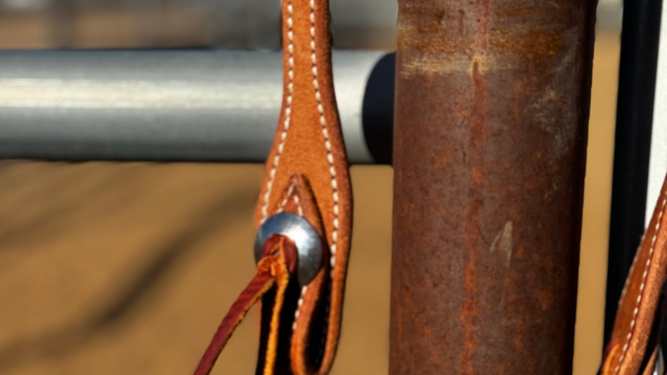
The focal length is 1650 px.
**From the camera, how far is the spot at pixel column 375, row 77?**
23.3 inches

**Estimate depth: the round metal concho at column 299, row 240.**
22.7 inches

**Tell me how far into the scene the spot at pixel column 17, row 75 sits, measured from the camera.**
23.5 inches

**How far back from the lens is the spot at pixel column 506, row 164?**
20.1 inches

**Find the real distance, not the image one, between the spot at pixel column 375, row 77 and the round metal concho at column 299, row 240.**
2.6 inches

**Tell me how far into the scene the spot at pixel column 519, row 351 sits, measured from the camera.**
20.6 inches

**If I drew a straight line from the spot at pixel column 17, row 75 to the spot at pixel column 506, row 164, how long would it be?**
7.5 inches

